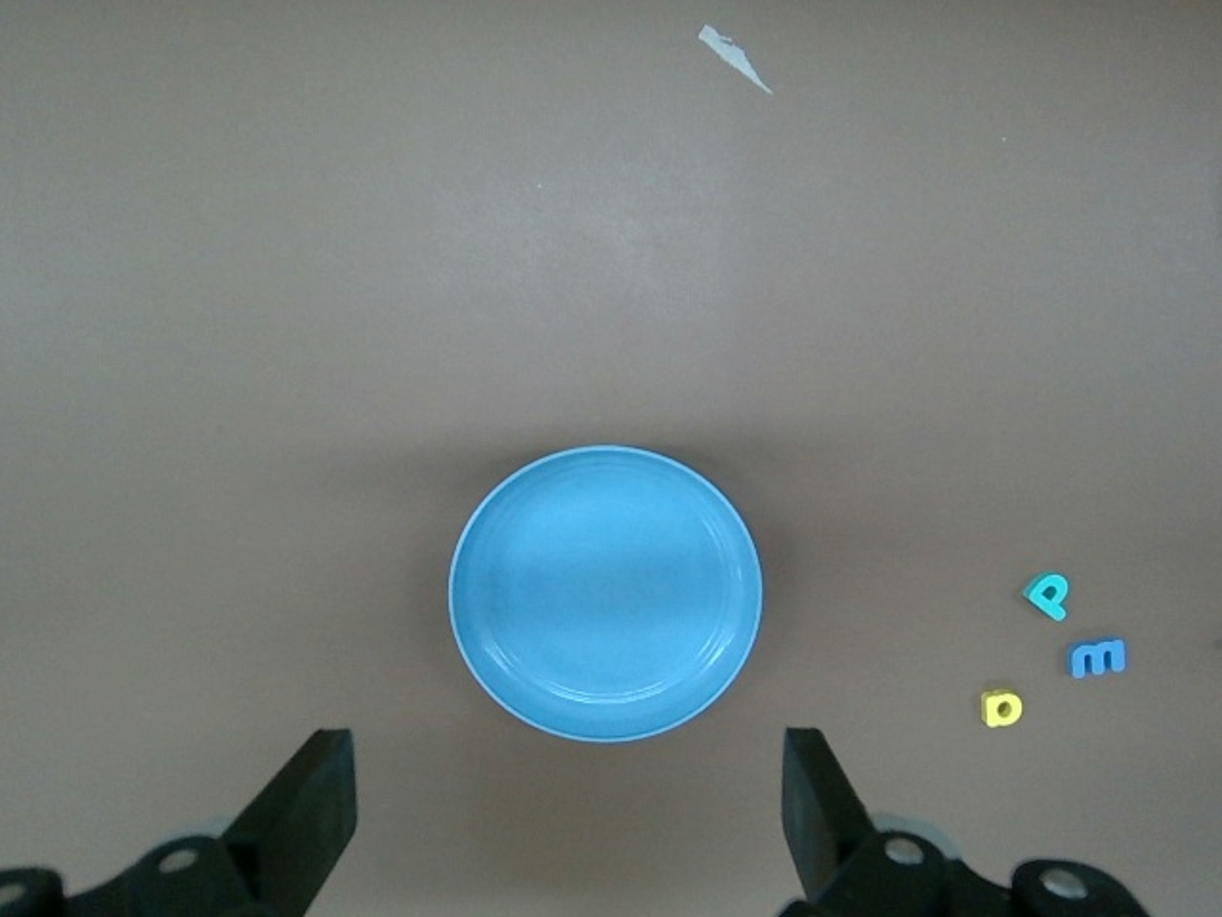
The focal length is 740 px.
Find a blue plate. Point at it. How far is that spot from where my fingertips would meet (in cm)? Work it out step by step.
Where the fingertips would meet: pixel (570, 746), depth ≈ 16.4 cm
Blue plate: pixel (608, 583), depth ≈ 48.5 cm
Forward = object depth - fingertip depth = 48.5 - 16.4 = 32.1 cm
Right of the fingertips ≈ 0.5 cm
Down from the fingertips ≈ 1.4 cm
Straight-line distance = √(forward² + right² + down²) = √(32.1² + 0.5² + 1.4²) = 32.1 cm
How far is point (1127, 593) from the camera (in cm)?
50.0
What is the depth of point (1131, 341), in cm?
46.8
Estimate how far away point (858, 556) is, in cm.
49.0
